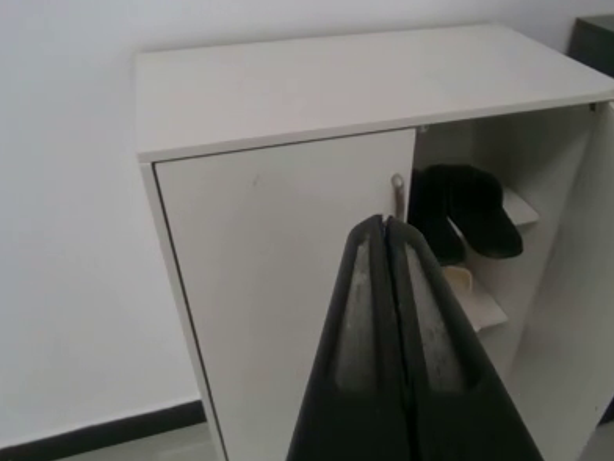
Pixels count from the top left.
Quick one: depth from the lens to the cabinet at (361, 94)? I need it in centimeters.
52.3 cm
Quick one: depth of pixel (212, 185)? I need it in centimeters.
45.9 cm
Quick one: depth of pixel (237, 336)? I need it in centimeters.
57.6 cm
